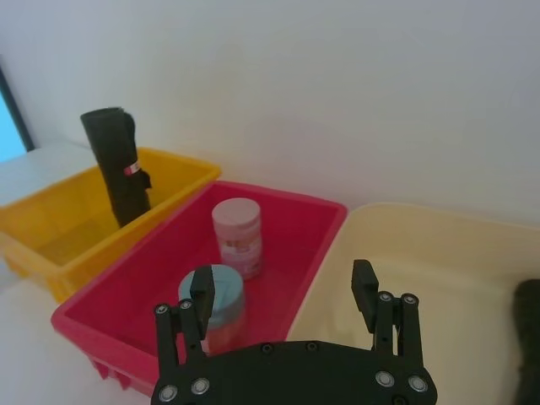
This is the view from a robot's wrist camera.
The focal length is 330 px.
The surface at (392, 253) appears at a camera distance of 14.5 in.
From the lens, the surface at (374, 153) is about 15.5 in away.
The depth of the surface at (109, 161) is 15.0 in.
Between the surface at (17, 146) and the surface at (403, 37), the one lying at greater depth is the surface at (17, 146).
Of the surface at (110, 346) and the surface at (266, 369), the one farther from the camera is the surface at (110, 346).
